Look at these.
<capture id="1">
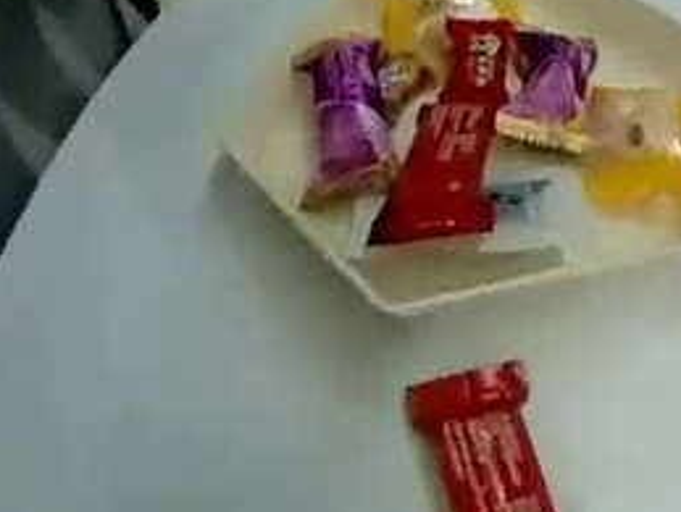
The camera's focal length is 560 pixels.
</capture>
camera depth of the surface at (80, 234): 9.7 in.
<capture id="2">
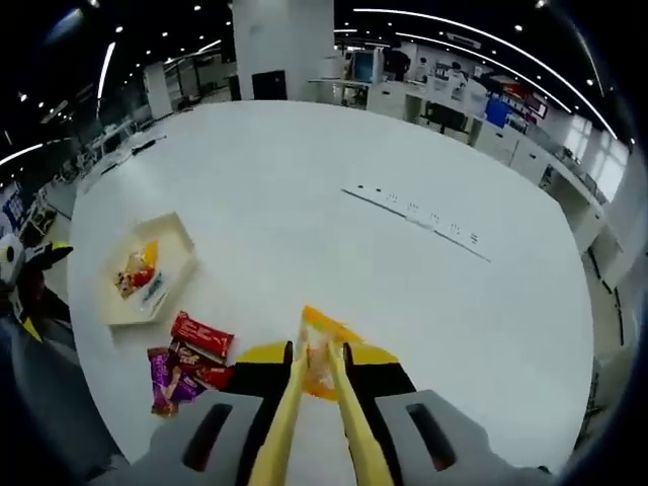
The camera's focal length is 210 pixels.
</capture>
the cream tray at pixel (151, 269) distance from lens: 9.8 in.
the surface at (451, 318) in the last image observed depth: 8.7 in.
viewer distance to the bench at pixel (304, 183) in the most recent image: 15.6 in.
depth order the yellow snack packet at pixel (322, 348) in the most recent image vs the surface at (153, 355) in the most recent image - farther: The surface at (153, 355) in the most recent image.
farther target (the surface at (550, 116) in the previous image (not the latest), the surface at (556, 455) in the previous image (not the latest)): The surface at (550, 116) in the previous image (not the latest).
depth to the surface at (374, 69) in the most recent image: 57.5 in.
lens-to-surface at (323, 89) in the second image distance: 91.7 in.
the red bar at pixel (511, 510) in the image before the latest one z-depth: 5.1 in.
